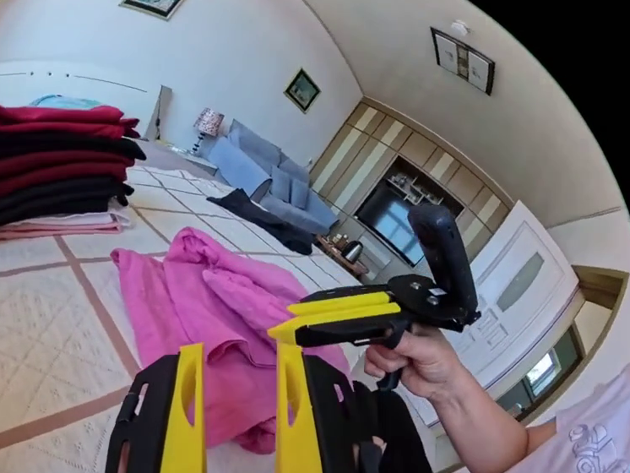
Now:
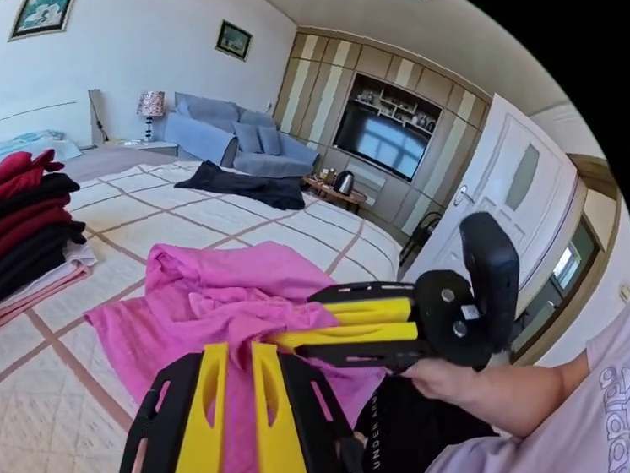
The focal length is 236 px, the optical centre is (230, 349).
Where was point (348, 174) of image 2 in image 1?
[358, 244]
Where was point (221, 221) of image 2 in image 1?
[238, 239]
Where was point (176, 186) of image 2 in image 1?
[208, 199]
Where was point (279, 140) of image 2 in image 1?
[307, 196]
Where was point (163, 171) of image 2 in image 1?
[200, 183]
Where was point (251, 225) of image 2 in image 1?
[262, 250]
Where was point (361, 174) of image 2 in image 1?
[370, 248]
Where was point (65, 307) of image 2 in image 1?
[91, 246]
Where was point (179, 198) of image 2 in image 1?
[208, 209]
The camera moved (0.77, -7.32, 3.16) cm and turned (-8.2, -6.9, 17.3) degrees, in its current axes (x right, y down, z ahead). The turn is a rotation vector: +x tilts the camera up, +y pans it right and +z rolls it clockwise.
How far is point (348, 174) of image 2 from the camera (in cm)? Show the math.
Same point in image 1: (358, 244)
Lens distortion: too large to triangulate
Depth ≈ 162.9 cm
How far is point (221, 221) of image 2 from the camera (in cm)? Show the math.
Same point in image 1: (238, 239)
Lens distortion: too large to triangulate
Depth ≈ 47.7 cm
